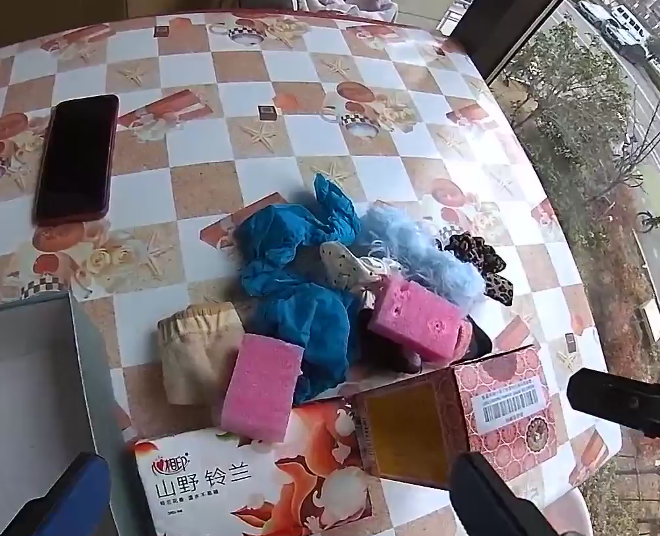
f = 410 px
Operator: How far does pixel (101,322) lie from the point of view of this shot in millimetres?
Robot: 302 mm.
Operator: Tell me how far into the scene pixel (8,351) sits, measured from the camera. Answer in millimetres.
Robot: 249 mm.
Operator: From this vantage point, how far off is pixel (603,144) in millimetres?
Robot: 1103 mm.
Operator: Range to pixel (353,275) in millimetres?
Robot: 327 mm.
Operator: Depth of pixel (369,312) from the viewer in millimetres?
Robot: 327 mm.
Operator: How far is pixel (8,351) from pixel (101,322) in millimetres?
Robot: 88 mm.
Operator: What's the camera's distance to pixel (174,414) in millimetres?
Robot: 294 mm.
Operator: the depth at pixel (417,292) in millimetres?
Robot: 322 mm.
